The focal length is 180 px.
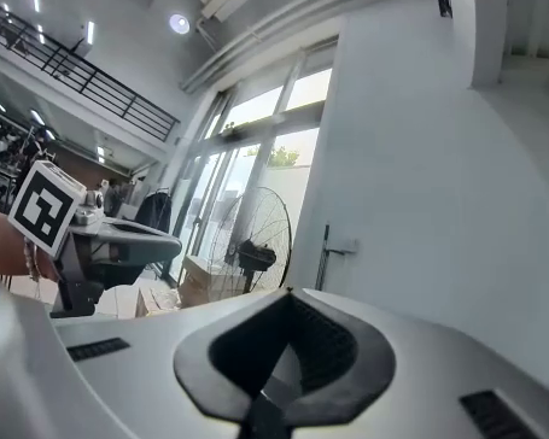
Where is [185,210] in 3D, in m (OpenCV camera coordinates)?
(-1.641, -0.143, 3.206)

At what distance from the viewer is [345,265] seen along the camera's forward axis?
97.7 cm

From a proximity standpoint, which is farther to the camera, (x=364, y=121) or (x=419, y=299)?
(x=364, y=121)

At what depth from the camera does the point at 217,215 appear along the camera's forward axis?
254.6cm

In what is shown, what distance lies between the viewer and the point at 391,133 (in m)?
0.96

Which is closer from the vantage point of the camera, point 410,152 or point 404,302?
point 404,302

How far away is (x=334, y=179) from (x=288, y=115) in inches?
56.94

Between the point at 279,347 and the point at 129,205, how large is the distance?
5.37 m

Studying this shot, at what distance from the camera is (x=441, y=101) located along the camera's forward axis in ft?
2.48

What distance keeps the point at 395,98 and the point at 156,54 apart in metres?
6.49

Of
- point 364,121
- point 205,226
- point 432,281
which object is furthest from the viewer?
point 205,226

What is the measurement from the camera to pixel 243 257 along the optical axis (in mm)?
1046

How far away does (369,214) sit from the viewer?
956 mm

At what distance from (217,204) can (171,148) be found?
2893 mm

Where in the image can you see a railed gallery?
(77, 78)

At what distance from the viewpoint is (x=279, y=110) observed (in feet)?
7.56

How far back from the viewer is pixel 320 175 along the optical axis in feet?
4.05

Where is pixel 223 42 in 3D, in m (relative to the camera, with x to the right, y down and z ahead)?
(-1.429, -4.443, 3.358)
